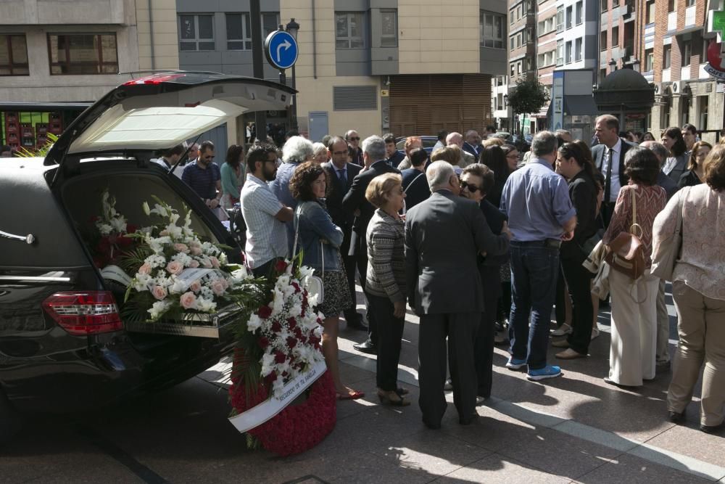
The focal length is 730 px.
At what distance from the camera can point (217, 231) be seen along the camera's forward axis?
5723mm

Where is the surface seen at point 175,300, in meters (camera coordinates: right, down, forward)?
(-1.16, 0.36, 4.51)

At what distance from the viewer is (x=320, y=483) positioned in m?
4.15

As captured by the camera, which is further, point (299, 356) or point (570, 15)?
point (570, 15)

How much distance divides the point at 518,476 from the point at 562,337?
3059mm

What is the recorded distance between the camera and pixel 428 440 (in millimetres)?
4758

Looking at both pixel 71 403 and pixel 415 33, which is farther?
pixel 415 33

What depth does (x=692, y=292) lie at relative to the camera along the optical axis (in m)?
4.76

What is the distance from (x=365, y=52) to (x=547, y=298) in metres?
30.4

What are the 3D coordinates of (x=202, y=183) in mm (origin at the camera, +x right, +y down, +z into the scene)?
(-2284, -829, 10414)

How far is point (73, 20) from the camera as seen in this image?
3111 cm

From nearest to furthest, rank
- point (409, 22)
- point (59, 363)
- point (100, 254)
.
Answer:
point (59, 363) → point (100, 254) → point (409, 22)

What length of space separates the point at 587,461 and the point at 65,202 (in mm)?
3604

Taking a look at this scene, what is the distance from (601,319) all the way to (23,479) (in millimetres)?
5875

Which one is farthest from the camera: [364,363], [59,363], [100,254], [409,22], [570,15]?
[570,15]

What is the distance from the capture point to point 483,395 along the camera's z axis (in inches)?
214

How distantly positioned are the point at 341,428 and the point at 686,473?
2.15m

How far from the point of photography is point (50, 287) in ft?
13.7

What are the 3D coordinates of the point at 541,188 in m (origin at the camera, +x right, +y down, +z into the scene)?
(1.43, -0.43, 5.80)

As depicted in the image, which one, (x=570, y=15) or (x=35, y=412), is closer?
(x=35, y=412)

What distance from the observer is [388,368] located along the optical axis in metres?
5.36

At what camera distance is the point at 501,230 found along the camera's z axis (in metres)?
5.21

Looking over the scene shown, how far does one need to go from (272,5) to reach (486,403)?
31.1 metres
